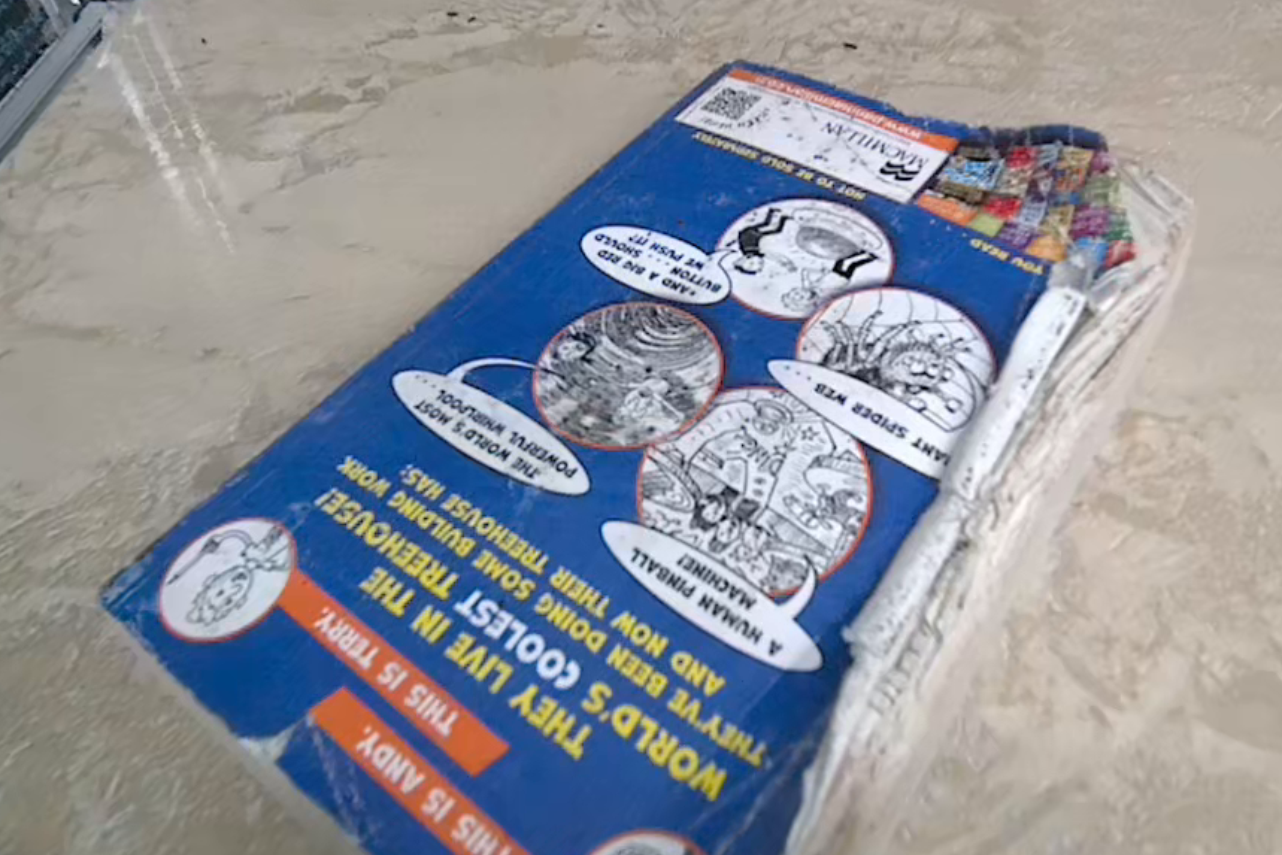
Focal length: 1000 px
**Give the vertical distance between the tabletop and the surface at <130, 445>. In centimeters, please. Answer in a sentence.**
Measured up from the tabletop, the surface at <130, 445> is at 0cm.

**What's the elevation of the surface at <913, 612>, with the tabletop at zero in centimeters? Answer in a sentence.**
Relative to the tabletop, the height of the surface at <913, 612> is 3cm.

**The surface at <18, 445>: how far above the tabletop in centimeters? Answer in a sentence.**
Measured up from the tabletop, the surface at <18, 445> is at 0cm.

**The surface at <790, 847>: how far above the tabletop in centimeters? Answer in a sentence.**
The surface at <790, 847> is 3cm above the tabletop.

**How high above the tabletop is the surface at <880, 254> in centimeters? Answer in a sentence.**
Relative to the tabletop, the height of the surface at <880, 254> is 3cm.

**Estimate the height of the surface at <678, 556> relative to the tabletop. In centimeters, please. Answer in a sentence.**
Measured up from the tabletop, the surface at <678, 556> is at 3cm.

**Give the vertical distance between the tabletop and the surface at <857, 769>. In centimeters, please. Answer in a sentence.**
Relative to the tabletop, the height of the surface at <857, 769> is 3cm.

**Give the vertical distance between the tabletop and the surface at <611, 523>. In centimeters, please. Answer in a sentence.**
The surface at <611, 523> is 3cm above the tabletop.

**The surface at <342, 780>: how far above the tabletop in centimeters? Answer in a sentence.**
The surface at <342, 780> is 3cm above the tabletop.

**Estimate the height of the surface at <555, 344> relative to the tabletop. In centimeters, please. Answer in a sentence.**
Measured up from the tabletop, the surface at <555, 344> is at 3cm.

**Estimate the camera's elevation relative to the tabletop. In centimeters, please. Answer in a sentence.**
The camera is 18cm above the tabletop.

